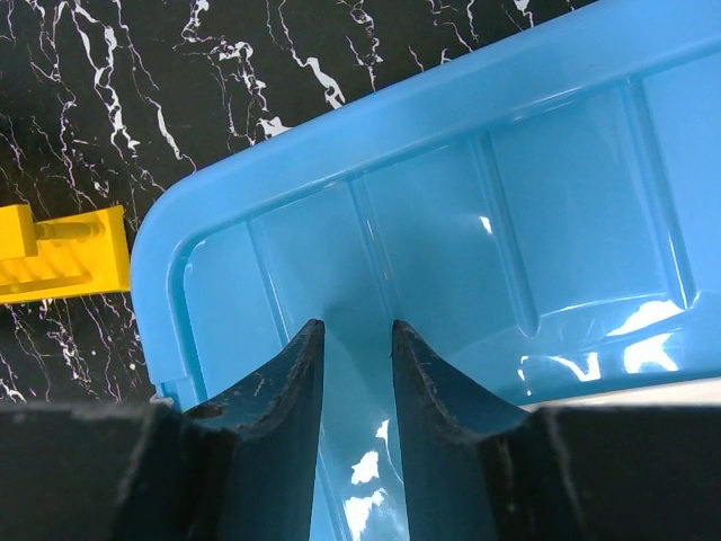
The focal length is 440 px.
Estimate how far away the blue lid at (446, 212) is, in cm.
13.6
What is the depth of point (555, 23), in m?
0.120
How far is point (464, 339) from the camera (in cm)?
14.1
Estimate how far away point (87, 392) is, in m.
0.440
